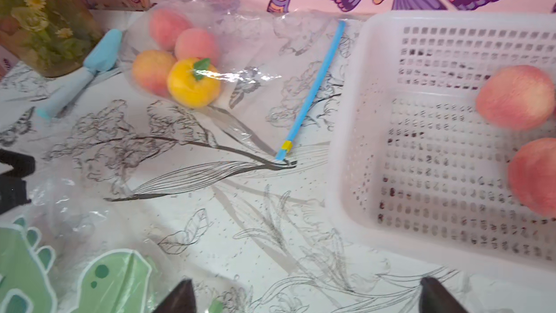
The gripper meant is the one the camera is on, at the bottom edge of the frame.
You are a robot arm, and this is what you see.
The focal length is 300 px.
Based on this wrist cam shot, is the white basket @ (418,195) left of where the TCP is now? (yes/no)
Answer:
no
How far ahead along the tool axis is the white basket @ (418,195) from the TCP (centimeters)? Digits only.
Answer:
21.6
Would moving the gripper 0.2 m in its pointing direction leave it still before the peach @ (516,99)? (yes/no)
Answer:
yes
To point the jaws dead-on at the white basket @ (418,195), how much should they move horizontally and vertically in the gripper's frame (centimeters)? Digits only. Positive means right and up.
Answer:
[+12.8, -13.4]
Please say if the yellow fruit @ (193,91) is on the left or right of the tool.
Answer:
left
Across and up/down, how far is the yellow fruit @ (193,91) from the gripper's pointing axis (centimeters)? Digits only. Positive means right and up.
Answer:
[-16.4, -6.2]
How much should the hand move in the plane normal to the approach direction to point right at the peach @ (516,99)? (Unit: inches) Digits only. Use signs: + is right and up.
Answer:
[+8.8, -1.2]
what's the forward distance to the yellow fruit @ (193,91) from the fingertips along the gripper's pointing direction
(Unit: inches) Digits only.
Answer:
13.4
